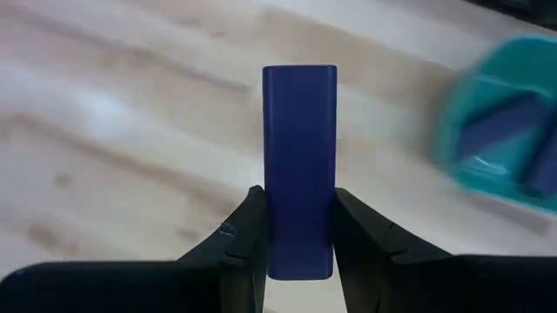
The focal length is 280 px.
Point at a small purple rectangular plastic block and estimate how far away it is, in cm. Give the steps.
Location: (523, 113)
Opposite edges: (458, 143), (543, 103)
Size in the image = sqrt((543 - 458)^2 + (143 - 103)^2) = 94 px
Real size ≈ 6.9 cm
Distance from the camera = focal length * real size / size in the image = 280 * 6.9 / 94 = 20.6 cm
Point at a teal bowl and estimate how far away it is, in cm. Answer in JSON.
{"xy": [517, 70], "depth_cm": 20.8}
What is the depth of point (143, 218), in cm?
28.1
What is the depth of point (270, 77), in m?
0.090
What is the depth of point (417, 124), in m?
0.241
